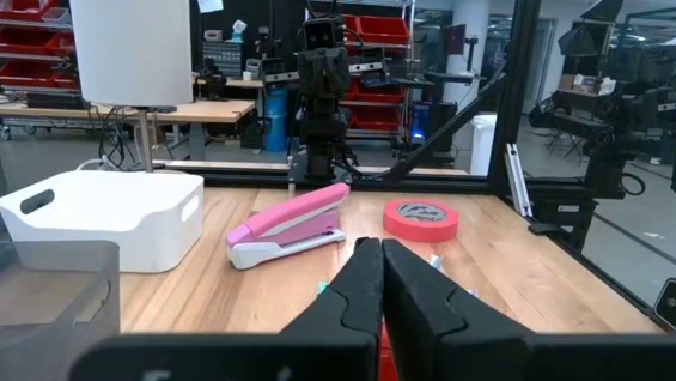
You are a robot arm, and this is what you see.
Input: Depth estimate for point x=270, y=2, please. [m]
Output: Somewhere near 4.779 m.
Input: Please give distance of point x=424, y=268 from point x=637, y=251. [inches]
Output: That's roughly 123.1 in.
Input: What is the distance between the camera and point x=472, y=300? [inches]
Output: Estimated at 2.7 in.
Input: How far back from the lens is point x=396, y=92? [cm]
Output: 461.6 cm from the camera.
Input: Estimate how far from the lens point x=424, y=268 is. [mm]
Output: I'd say 84 mm.
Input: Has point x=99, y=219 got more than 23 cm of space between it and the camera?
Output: Yes
